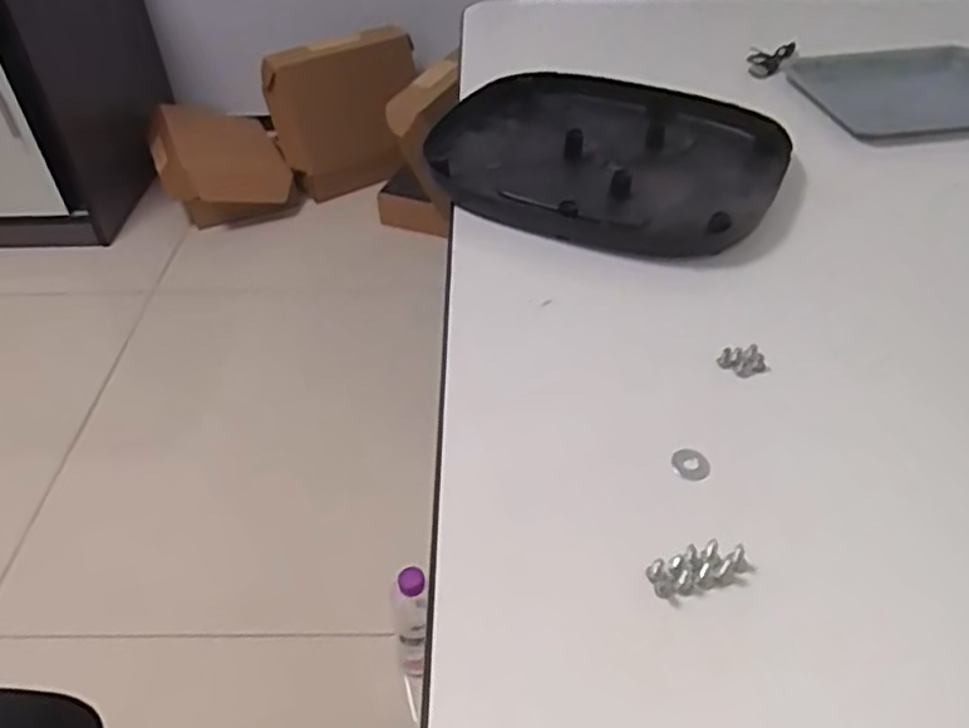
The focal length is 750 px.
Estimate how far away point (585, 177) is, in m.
0.489
